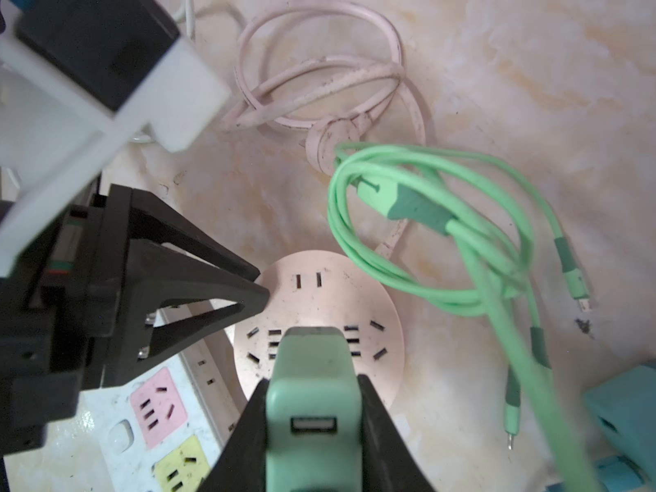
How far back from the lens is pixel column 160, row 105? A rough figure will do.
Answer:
Approximately 79 mm.
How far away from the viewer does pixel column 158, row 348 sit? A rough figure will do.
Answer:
Around 132 mm.
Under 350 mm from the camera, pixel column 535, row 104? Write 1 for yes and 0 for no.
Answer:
1
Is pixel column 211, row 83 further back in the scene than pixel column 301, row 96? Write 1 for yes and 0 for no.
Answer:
0
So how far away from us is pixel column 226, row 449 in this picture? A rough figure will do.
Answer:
Somewhere near 65 mm.
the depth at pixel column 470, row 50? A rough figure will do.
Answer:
That's 198 mm.
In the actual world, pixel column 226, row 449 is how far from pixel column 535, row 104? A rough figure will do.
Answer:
I get 239 mm.
